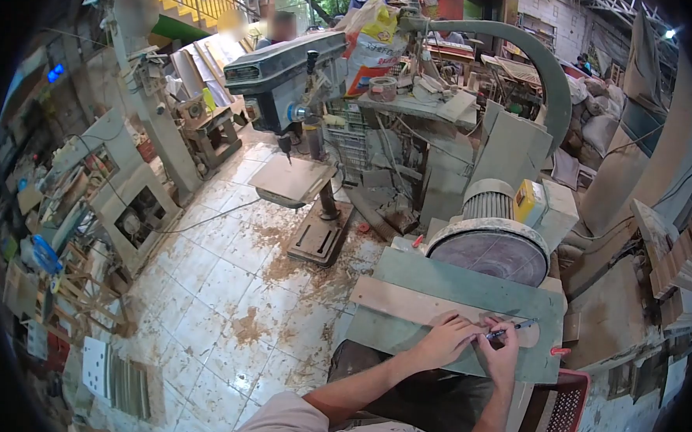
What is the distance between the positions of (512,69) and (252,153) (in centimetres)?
212.9

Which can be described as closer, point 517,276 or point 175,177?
point 517,276

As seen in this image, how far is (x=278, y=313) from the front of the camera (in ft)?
3.489

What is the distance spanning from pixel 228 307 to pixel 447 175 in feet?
4.295

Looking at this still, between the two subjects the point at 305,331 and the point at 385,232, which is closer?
the point at 305,331

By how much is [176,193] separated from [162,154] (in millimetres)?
410

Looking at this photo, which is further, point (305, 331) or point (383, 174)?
point (383, 174)

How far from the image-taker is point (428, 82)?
0.897 meters

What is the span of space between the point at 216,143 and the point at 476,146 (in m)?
2.225

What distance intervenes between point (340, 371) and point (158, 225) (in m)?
1.711

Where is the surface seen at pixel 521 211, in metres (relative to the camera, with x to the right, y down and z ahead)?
(0.391, -0.009, 0.433)

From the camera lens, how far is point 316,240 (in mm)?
1276

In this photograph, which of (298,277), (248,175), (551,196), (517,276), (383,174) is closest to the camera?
(551,196)

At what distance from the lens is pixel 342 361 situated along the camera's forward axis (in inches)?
23.04

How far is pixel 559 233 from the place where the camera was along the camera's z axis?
0.398 meters

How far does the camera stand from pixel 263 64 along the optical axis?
522 millimetres

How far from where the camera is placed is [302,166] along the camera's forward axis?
0.960 meters

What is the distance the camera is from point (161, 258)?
4.208 ft

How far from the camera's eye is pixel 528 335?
0.362m

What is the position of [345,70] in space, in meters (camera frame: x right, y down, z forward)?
(-0.010, -0.669, 0.963)

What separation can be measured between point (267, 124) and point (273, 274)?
813mm

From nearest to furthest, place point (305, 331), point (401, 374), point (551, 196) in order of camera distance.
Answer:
point (401, 374) → point (551, 196) → point (305, 331)

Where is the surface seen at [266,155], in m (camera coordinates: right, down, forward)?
(-0.712, -0.534, 2.008)
